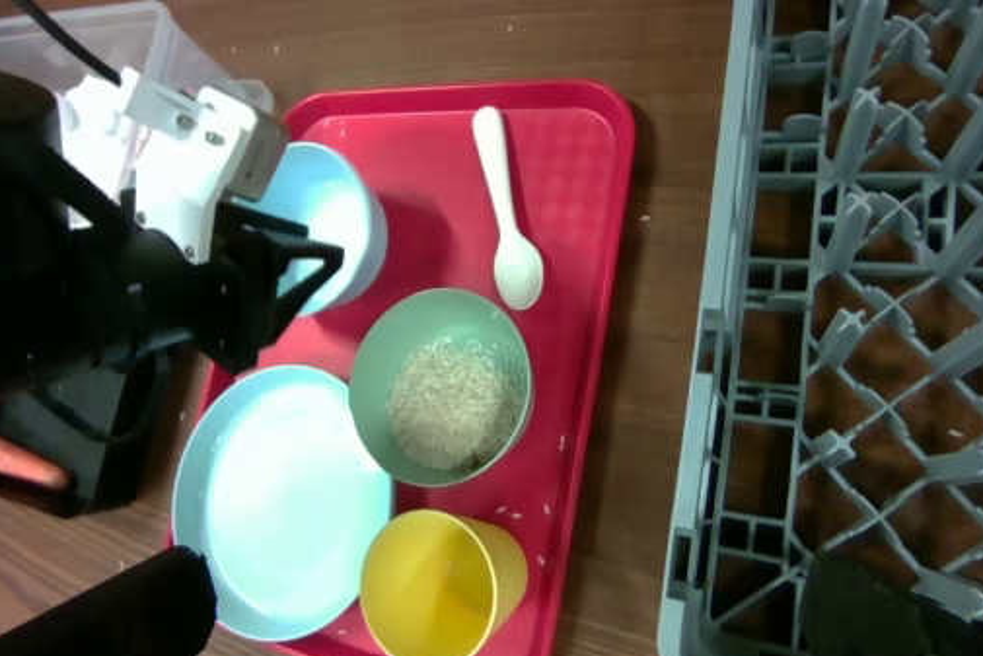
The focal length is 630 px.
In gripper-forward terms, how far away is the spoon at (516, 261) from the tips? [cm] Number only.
32.8
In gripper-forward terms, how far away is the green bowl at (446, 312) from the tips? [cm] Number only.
30.2
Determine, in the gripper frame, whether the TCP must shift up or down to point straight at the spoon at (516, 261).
down
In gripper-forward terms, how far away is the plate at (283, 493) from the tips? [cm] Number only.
29.1
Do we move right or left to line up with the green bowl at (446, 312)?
left
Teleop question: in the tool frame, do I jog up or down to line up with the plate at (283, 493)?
down
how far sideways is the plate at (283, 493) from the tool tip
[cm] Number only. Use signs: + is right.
-15.8
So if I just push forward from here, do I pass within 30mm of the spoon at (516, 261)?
no
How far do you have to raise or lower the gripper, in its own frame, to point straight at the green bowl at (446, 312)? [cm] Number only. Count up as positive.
-7.4
